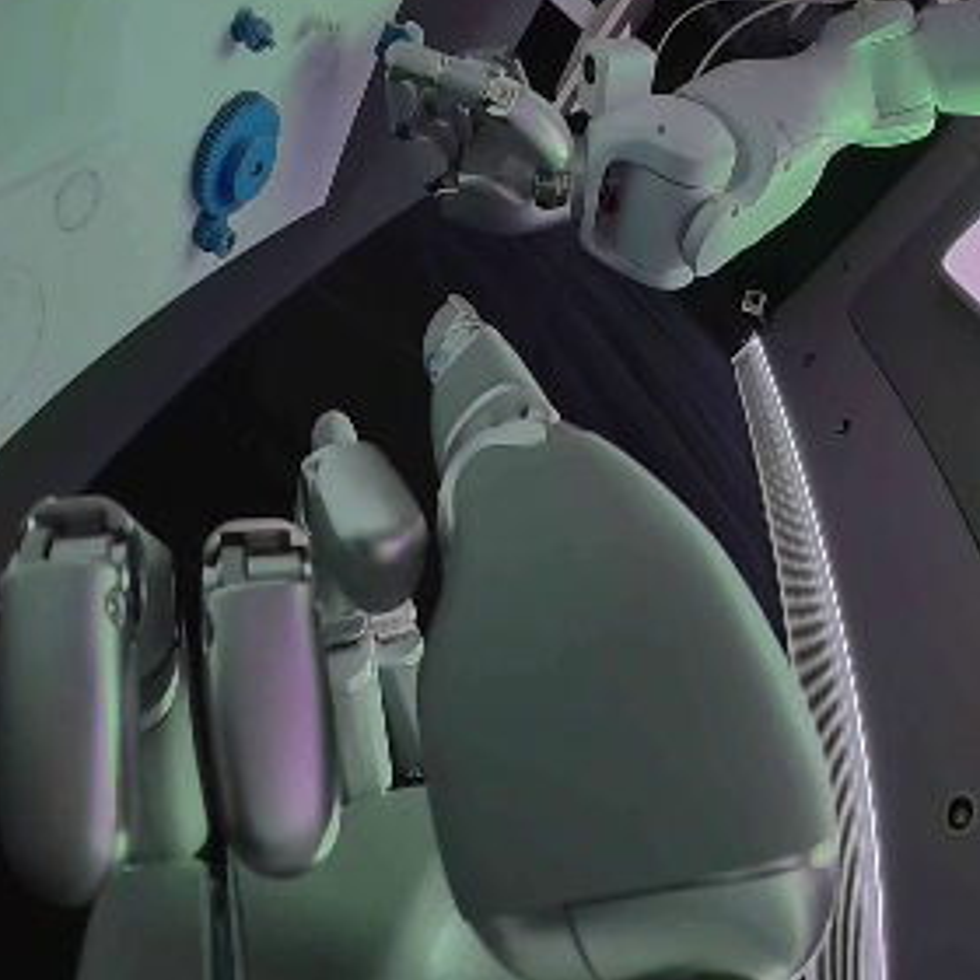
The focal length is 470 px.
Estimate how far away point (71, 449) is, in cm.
24.3
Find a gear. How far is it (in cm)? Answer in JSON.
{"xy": [239, 134], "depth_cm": 20.8}
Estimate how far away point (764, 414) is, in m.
2.258
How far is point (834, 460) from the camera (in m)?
1.684
